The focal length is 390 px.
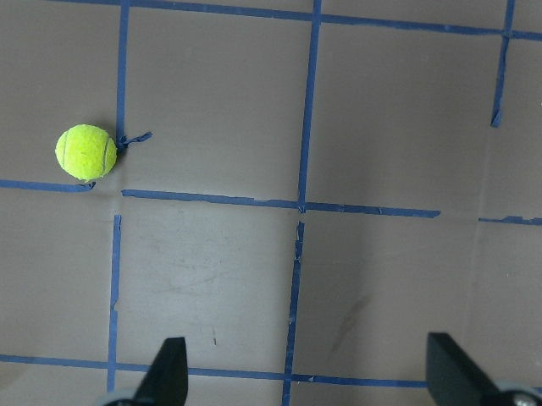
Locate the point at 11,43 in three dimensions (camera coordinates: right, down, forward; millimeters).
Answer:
(-332, -200, 490)

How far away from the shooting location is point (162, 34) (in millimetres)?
492

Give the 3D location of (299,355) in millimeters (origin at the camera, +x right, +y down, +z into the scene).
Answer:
(34, 212, 539)

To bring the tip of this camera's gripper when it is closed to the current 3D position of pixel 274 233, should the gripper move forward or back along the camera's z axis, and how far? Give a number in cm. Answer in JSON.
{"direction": "forward", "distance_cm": 36.1}

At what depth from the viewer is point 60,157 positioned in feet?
1.481

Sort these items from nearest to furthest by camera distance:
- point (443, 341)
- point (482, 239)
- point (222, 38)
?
point (443, 341), point (222, 38), point (482, 239)

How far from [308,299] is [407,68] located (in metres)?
0.330

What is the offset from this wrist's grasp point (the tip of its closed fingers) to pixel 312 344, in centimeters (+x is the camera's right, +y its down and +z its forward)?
(4.1, 13.7, 37.7)

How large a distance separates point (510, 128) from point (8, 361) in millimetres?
744

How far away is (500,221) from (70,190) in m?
0.570

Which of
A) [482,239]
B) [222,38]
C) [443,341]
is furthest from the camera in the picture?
[482,239]

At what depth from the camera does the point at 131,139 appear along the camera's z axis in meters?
0.505

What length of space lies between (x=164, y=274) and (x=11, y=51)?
13.53 inches

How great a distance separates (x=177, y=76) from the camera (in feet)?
1.633

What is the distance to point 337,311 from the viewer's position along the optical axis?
534 millimetres

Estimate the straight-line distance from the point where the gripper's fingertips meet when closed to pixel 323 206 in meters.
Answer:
0.366

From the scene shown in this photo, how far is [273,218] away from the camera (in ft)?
1.703

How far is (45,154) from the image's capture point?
1.658 feet

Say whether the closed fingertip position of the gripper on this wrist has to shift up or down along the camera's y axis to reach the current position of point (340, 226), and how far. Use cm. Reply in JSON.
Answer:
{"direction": "up", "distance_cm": 2.6}

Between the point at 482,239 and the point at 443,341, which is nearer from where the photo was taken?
the point at 443,341

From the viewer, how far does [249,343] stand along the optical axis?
537mm

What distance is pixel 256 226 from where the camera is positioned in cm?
52.0

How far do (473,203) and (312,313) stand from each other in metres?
0.262

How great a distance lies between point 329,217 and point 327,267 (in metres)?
0.068

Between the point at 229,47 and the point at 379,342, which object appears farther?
the point at 379,342

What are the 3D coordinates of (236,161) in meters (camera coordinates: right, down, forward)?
(-0.050, -0.054, 0.510)

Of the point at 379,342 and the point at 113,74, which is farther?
the point at 379,342
